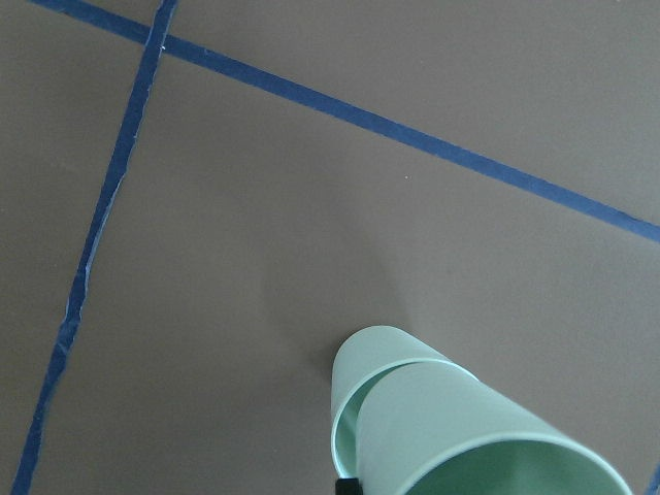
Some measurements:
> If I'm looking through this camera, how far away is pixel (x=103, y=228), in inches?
10.4 in
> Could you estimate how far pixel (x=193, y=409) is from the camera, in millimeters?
284 mm
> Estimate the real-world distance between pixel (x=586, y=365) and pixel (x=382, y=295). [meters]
0.145 m
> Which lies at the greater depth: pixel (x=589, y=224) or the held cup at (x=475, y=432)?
Pixel (x=589, y=224)
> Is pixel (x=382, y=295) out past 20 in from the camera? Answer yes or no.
No
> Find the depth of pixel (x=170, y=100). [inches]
10.2 in
